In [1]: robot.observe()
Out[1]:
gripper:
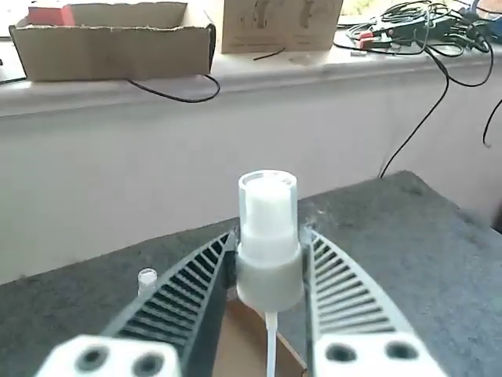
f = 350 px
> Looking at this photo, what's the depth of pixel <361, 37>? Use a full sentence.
The depth of pixel <361, 37> is 59.3 centimeters.
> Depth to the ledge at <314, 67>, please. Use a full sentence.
As far as I can tell, the ledge at <314, 67> is 50.0 centimeters from the camera.
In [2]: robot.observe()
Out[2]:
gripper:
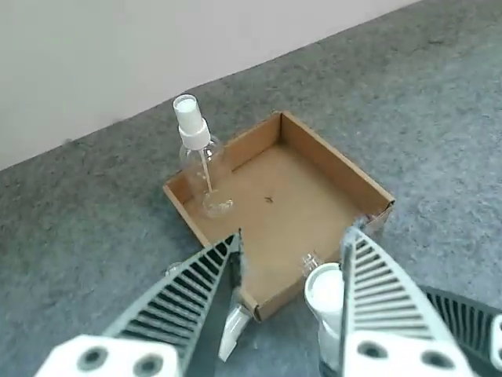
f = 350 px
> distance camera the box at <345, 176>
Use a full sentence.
From the lens, the box at <345, 176> is about 34.3 centimeters away.
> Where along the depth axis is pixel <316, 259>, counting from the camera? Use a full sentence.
As far as I can tell, pixel <316, 259> is 32.4 centimeters from the camera.
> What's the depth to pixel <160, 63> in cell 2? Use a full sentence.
Along the camera's viewing axis, pixel <160, 63> in cell 2 is 43.3 centimeters out.
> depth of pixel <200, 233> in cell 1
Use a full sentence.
Seen from the camera, pixel <200, 233> in cell 1 lies at a depth of 57.2 centimeters.
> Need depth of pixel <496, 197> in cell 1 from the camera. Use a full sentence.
The range from the camera to pixel <496, 197> in cell 1 is 111.6 centimeters.
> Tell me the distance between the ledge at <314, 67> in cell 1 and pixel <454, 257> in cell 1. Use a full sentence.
As the crow flies, the ledge at <314, 67> in cell 1 to pixel <454, 257> in cell 1 is 37.2 centimeters.
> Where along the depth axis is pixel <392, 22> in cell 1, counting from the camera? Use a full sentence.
Pixel <392, 22> in cell 1 is at a depth of 62.1 centimeters.
